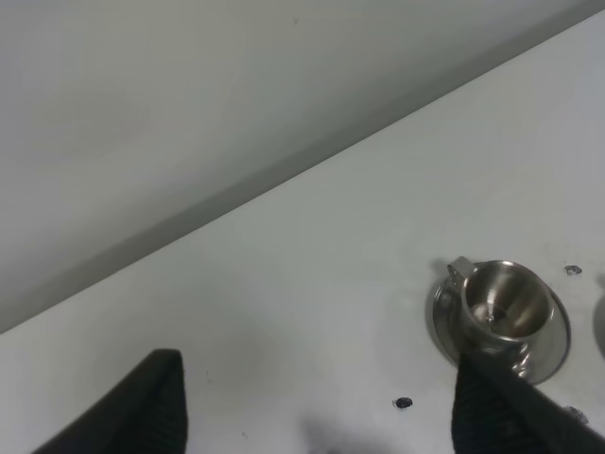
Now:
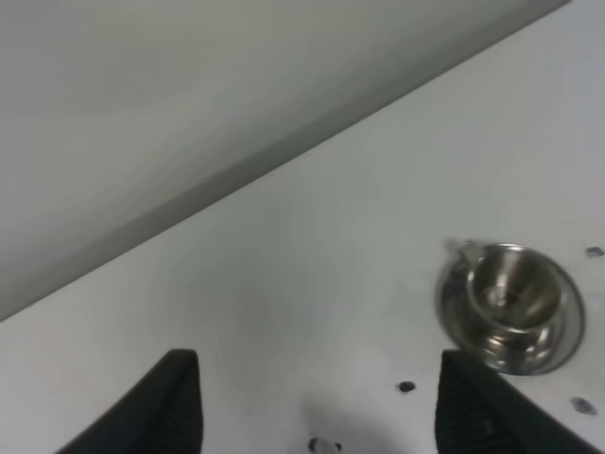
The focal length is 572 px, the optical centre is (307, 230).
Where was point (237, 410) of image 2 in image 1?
[233, 431]
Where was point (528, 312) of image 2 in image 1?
[515, 326]
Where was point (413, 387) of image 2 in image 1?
[410, 403]
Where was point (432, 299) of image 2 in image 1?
[423, 316]
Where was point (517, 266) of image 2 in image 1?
[507, 281]
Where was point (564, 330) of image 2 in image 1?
[552, 343]
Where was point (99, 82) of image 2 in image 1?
[98, 100]
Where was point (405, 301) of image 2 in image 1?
[397, 319]
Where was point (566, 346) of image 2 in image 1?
[555, 358]
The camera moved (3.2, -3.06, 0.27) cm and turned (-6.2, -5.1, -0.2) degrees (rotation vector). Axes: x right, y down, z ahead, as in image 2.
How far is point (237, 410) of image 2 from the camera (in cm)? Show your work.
Same point in image 1: (233, 431)
Lens distortion: small
Corrected for the turn = (233, 431) rotated by (6.2, 5.1, 0.2) degrees = (285, 362)
Disparity in x = 285 − 237 = 48 px
Pixels from centre = 285 − 307 = -22 px
Depth = (focal length × move right − pixels from centre × move ahead) / disparity = (572 × 3.2 − (-22) × 0.27) / 48 = (1830.4 − (-5.94)) / 48 = 1836.34 / 48 = 38.3 cm
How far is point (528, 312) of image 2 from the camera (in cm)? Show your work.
Same point in image 1: (515, 326)
Lens distortion: small
Corrected for the turn = (515, 326) rotated by (6.2, 5.1, 0.2) degrees = (571, 266)
Disparity in y = 266 − 312 = -46 px
Pixels from centre = 266 − 230 = 36 px
Depth = (focal length × move down − pixels from centre × move ahead) / disparity = (572 × (-3.06) − 36 × 0.27) / (-46) = (-1750.32 − 9.72) / (-46) = -1760.04 / (-46) = 38.3 cm
